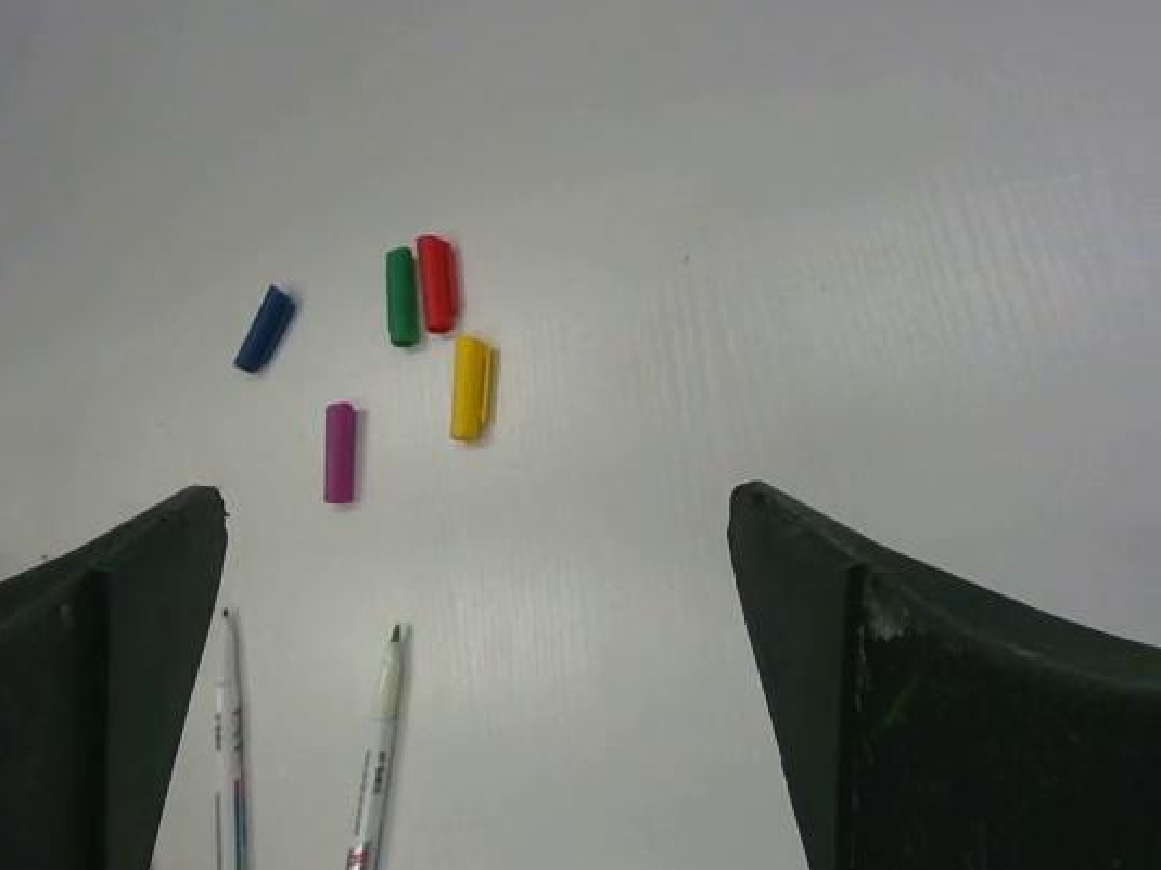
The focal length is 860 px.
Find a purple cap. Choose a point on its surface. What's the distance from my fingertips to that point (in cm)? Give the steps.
Where the fingertips would meet: pixel (474, 501), depth ≈ 15.0 cm
Purple cap: pixel (339, 476), depth ≈ 35.6 cm
Ahead = object depth - fingertip depth = 35.6 - 15.0 = 20.6 cm
Right of the fingertips ≈ -5.8 cm
Down from the fingertips ≈ 1.1 cm
Total distance = √(ahead² + right² + down²) = √(20.6² + (-5.8)² + 1.1²) = 21.4 cm
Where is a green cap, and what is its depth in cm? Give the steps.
Location: (402, 280)
Opposite edges: (402, 248), (402, 346)
Apparent size = 346 - 248 = 98 px
True size ≈ 4.3 cm
Depth = focal length × true size / apparent size = 860 × 4.3 / 98 = 37.7 cm
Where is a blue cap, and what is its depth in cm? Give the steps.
Location: (276, 311)
Opposite edges: (246, 372), (285, 294)
Apparent size = √((285 - 246)² + (372 - 294)²) = 87 px
True size ≈ 4.0 cm
Depth = focal length × true size / apparent size = 860 × 4.0 / 87 = 39.5 cm
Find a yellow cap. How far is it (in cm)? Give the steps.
Location: (474, 354)
Opposite edges: (468, 440), (476, 336)
Apparent size = √((476 - 468)² + (440 - 336)²) = 104 px
True size ≈ 4.1 cm
Depth = focal length × true size / apparent size = 860 × 4.1 / 104 = 33.9 cm
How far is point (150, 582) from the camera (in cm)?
11.7
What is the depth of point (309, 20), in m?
0.438
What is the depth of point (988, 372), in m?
0.252
